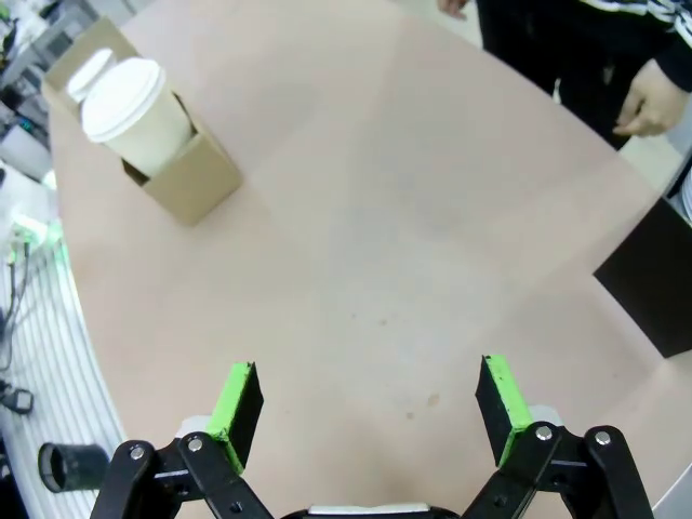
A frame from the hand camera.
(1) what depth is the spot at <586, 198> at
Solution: 13.0 in
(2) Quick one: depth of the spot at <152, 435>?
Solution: 13.7 in
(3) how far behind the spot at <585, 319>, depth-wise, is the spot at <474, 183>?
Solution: 2.6 in
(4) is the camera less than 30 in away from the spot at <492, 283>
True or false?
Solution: true
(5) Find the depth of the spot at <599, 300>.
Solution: 11.7 in
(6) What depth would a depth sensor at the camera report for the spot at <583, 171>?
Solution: 13.4 in
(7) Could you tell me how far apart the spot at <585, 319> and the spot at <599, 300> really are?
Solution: 0.9 in
